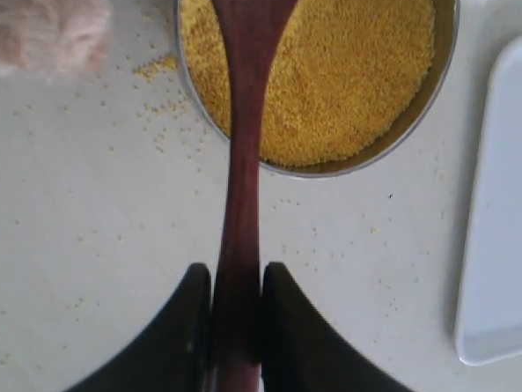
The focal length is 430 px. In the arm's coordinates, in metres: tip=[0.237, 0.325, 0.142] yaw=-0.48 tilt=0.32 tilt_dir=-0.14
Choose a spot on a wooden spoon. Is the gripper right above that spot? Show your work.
Wooden spoon: at (253, 13)
Where the gripper would land: (159, 172)
Gap right in the picture ≈ 0.003 m
Gap up in the picture ≈ 0.074 m
Picture right, in the arm's axes = (cos(yaw), sin(yaw)) = (cos(-0.48), sin(-0.48)) = (0.887, -0.462)
Picture up, in the arm's axes = (-sin(yaw), cos(yaw)) = (0.462, 0.887)
Move = gap right × picture right + gap up × picture up = 0.003 × (0.887, -0.462) + 0.074 × (0.462, 0.887) = (0.037, 0.064) m
New position = tip + move = (0.237, 0.325) + (0.037, 0.064) = (0.274, 0.389) m
Distance to move = √(0.037² + 0.064²) = 0.074 m
Lined up (within 0.02 m)? 0.074 ≥ 0.02, so no
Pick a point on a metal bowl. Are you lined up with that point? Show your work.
Metal bowl: at (411, 114)
Where the gripper would land: (159, 172)
Gap right in the picture ≈ 0.122 m
Gap up in the picture ≈ 0.040 m
Picture right, in the arm's axes = (cos(yaw), sin(yaw)) = (cos(-0.48), sin(-0.48)) = (0.887, -0.462)
Picture up, in the arm's axes = (-sin(yaw), cos(yaw)) = (0.462, 0.887)
Move = gap right × picture right + gap up × picture up = 0.122 × (0.887, -0.462) + 0.040 × (0.462, 0.887) = (0.127, -0.021) m
New position = tip + move = (0.237, 0.325) + (0.127, -0.021) = (0.364, 0.304) m
Distance to move = √(0.127² + (-0.021)²) = 0.129 m
Lined up (within 0.02 m)? 0.129 ≥ 0.02, so no
